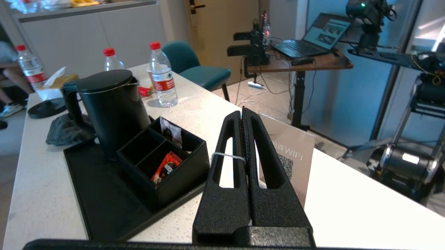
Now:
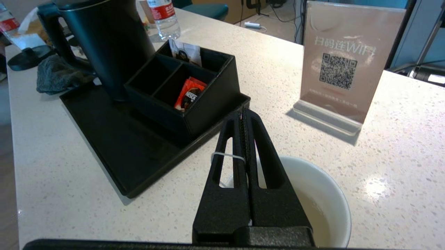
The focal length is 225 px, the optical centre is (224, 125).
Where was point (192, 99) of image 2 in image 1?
[168, 171]
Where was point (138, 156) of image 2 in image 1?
[116, 216]
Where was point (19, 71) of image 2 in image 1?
[36, 119]
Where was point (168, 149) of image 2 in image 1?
[142, 213]
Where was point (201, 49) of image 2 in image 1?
[182, 130]
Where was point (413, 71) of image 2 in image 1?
[389, 148]
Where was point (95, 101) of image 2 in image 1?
[92, 158]
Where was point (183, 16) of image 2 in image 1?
[183, 84]
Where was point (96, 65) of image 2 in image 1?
[97, 131]
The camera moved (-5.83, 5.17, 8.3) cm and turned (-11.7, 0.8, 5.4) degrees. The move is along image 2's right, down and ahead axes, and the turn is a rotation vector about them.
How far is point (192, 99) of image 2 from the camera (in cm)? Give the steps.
Same point in image 1: (168, 171)
Lens distortion: small
Corrected for the turn = (168, 171) rotated by (11.7, -0.8, -5.4) degrees = (168, 130)
Parallax in y = 130 − 99 = 31 px
Pixels from centre = 130 − 125 = 5 px
Depth = (focal length × move down − pixels from centre × move ahead) / parallax = (225 × 5.17 − 5 × 8.3) / 31 = (1163.25 − 41.5) / 31 = 1121.75 / 31 = 36.2 cm
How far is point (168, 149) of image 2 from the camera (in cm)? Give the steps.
Same point in image 1: (142, 213)
Lens distortion: small
Corrected for the turn = (142, 213) rotated by (11.7, -0.8, -5.4) degrees = (149, 171)
Parallax in y = 171 − 149 = 22 px
Pixels from centre = 171 − 125 = 46 px
Depth = (focal length × move down − pixels from centre × move ahead) / parallax = (225 × 5.17 − 46 × 8.3) / 22 = (1163.25 − 381.8) / 22 = 781.45 / 22 = 35.5 cm
